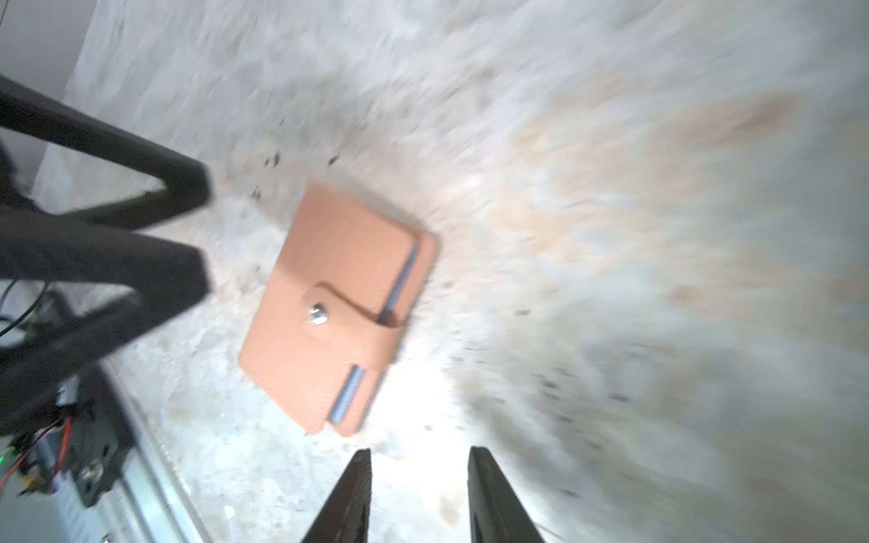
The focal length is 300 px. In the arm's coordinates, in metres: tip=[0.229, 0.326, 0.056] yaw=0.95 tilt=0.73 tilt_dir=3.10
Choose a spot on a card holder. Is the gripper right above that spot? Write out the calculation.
Card holder: pixel (315, 334)
Where the gripper would land: (464, 425)
Offset right in the image: about -0.072 m
Offset up in the image: about 0.038 m
Image right, in the arm's axes = (cos(yaw), sin(yaw)) = (cos(0.95), sin(0.95)) = (0.582, 0.813)
Image up, in the arm's axes = (-sin(yaw), cos(yaw)) = (-0.813, 0.582)
Move = offset right * image right + offset up * image up = -0.072 * (0.582, 0.813) + 0.038 * (-0.813, 0.582) = (-0.073, -0.036) m
Goal = tip + move = (0.229, 0.326) + (-0.073, -0.036) = (0.156, 0.290) m
Distance to move = sqrt((-0.073)^2 + (-0.036)^2) = 0.081 m
Lined up (within 0.02 m)? 0.081 >= 0.02, so no
